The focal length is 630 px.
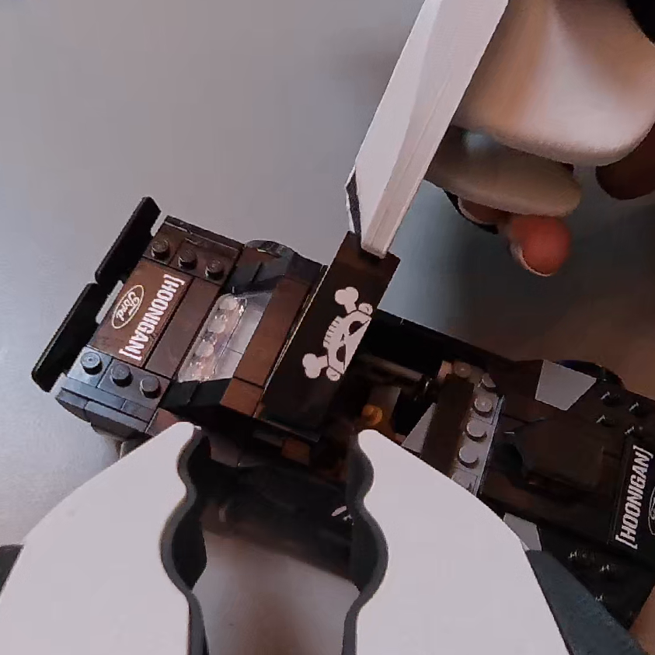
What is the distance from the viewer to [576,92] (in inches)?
6.20

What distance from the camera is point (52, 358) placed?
5.95 inches

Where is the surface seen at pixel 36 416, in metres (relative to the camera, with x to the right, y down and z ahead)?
(-0.084, 0.027, 0.173)

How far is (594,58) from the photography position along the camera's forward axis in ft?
0.522

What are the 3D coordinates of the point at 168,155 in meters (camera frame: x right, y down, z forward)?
(-0.058, -0.056, 0.240)

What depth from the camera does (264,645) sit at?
0.145m

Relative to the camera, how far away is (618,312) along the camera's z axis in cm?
23.1

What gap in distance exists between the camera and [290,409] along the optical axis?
0.460 feet

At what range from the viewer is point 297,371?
14.3 centimetres

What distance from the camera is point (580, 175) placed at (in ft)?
0.882

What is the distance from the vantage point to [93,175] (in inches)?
9.01
